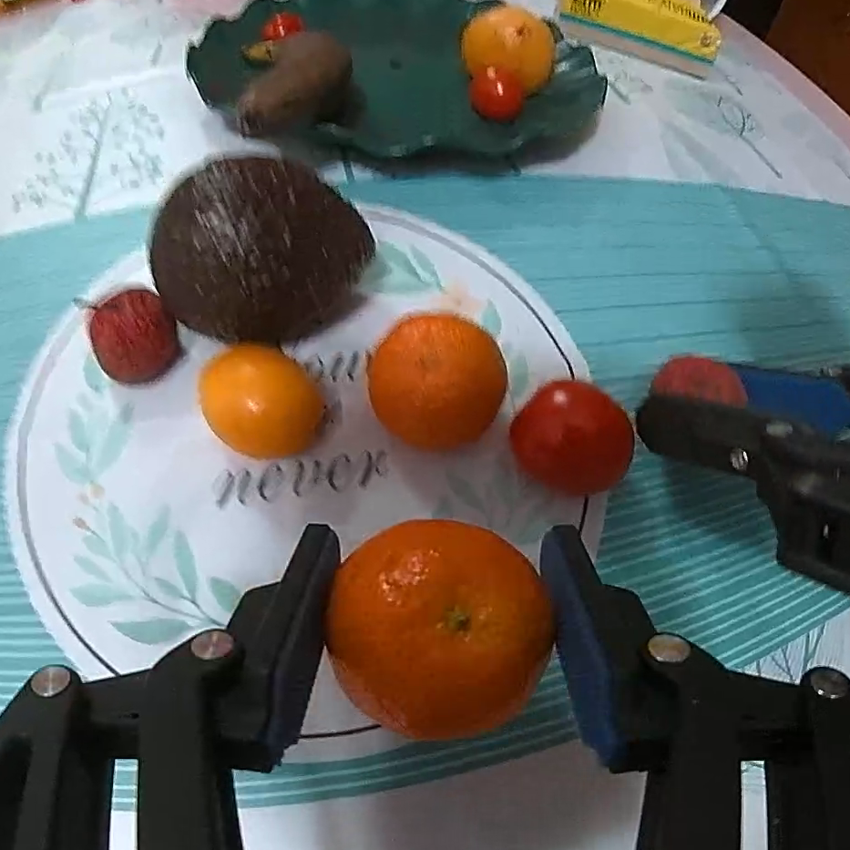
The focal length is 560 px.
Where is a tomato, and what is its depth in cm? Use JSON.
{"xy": [570, 435], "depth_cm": 15.3}
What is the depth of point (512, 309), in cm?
20.7
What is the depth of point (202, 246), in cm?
14.3
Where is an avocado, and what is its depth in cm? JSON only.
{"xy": [259, 250], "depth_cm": 14.8}
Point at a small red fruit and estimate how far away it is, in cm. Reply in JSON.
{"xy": [133, 348], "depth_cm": 15.5}
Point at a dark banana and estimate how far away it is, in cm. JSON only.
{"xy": [295, 81], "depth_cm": 18.7}
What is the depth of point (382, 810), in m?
0.12
